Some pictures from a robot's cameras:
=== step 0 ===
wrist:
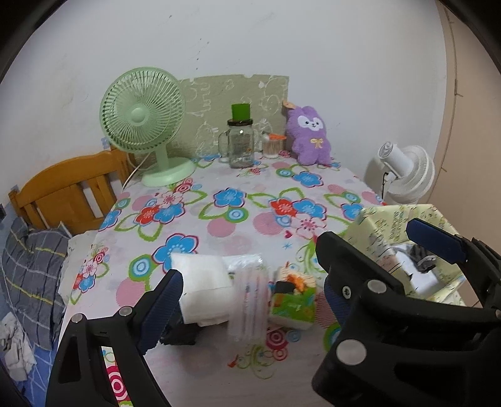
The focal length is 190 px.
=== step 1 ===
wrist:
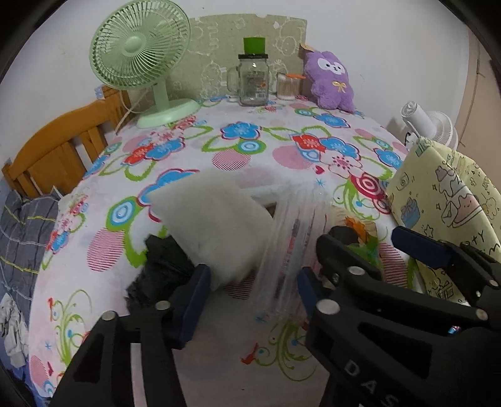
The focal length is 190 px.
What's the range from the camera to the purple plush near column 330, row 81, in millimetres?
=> 391 mm.
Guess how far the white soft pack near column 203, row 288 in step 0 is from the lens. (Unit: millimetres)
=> 195 mm.
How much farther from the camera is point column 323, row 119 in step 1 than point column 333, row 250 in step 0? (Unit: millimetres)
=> 292 mm.
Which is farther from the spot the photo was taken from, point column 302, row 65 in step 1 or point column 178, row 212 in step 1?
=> Point column 302, row 65 in step 1.
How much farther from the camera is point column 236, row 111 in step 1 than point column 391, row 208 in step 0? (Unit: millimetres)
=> 166 mm.
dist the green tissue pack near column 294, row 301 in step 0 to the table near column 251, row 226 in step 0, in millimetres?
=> 177 mm.
